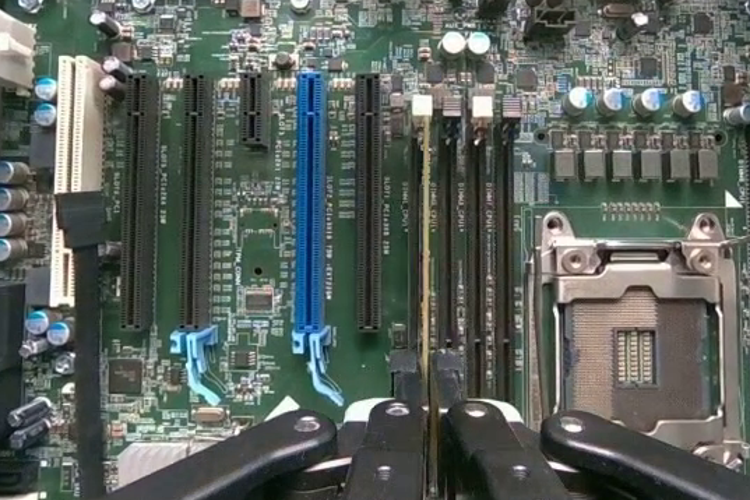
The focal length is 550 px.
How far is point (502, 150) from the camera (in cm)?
19.7
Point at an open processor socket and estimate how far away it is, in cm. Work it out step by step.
Position in the image: (633, 338)
Edge pixels: (555, 345), (739, 333)
Size in pixels = √((739 - 555)² + (345 - 333)²) = 184 px
Actual size ≈ 6.7 cm
Depth = focal length × actual size / size in pixels = 550 × 6.7 / 184 = 20.0 cm
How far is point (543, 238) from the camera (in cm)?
19.9
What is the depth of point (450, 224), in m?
0.196
